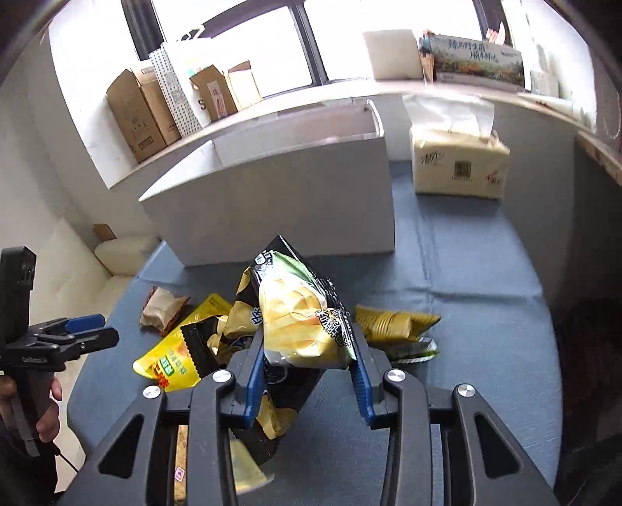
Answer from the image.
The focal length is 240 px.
Is it the spot at pixel 469,312 or the spot at pixel 264,441 that's closer to the camera? Use a full sentence.

The nearer to the camera, of the spot at pixel 469,312 and the spot at pixel 264,441, is the spot at pixel 264,441.

How far are the spot at pixel 388,270 and the spot at pixel 264,441 from each other? Use a full sentence.

The distance separating the spot at pixel 388,270 and the spot at pixel 264,441 is roughly 0.181 m.

How far off is the spot at pixel 139,172 from whoever took this picture? Use a full sentence.

The camera sees the spot at pixel 139,172 at a depth of 0.561 m.

Range to the spot at pixel 290,133? Use a full sentence.

The photo places the spot at pixel 290,133 at a depth of 0.342 m.

Guess how far the spot at pixel 388,270 is from the lens. Use a full sentence.

The camera sees the spot at pixel 388,270 at a depth of 0.220 m.

